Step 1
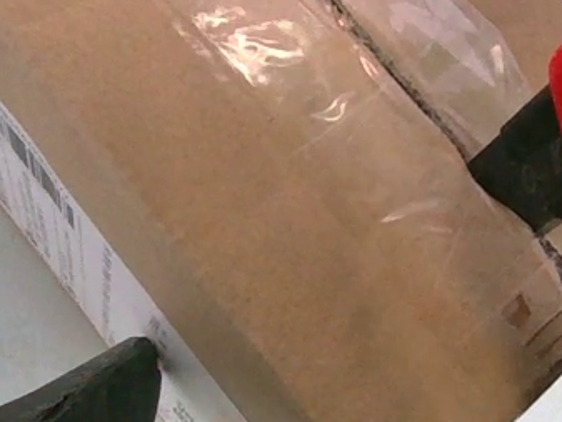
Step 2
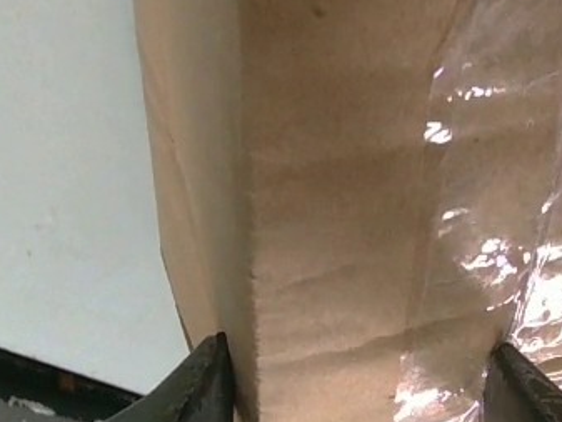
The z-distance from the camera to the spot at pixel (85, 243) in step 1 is 153 millimeters.
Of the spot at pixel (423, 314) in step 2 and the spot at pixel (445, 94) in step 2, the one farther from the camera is the spot at pixel (423, 314) in step 2.
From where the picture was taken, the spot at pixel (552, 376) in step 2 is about 138 millimeters away.
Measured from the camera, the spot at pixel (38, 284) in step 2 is 263 millimeters away.
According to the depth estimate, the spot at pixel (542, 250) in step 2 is 115 millimeters from the camera.
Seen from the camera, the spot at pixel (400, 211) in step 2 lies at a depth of 102 millimeters.
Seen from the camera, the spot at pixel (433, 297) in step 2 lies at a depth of 114 millimeters.
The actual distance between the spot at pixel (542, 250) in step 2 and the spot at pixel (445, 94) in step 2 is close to 39 millimeters.
